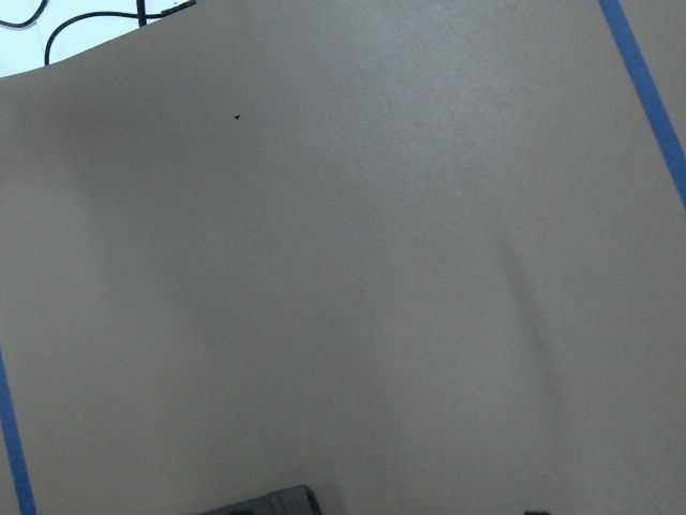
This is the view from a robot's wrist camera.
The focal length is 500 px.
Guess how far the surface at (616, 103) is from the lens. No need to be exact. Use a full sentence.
The surface at (616, 103) appears at a camera distance of 27 cm.

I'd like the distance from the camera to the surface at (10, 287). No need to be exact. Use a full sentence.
The camera's distance to the surface at (10, 287) comes out to 30 cm.

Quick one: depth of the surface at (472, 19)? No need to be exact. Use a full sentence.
By my estimate, the surface at (472, 19) is 28 cm from the camera.

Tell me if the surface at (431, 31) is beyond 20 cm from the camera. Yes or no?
Yes

